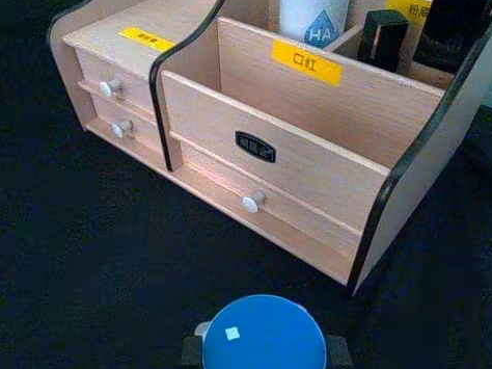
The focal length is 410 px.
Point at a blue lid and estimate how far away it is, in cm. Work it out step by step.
Location: (265, 348)
Endpoints: (203, 354), (325, 354)
Apparent span = 325 - 203 = 122 px
Physical span: about 4.4 cm
Distance = focal length * physical span / apparent span = 410 * 4.4 / 122 = 14.8 cm
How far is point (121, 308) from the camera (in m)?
0.253
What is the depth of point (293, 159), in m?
0.230
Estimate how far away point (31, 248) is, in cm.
28.4
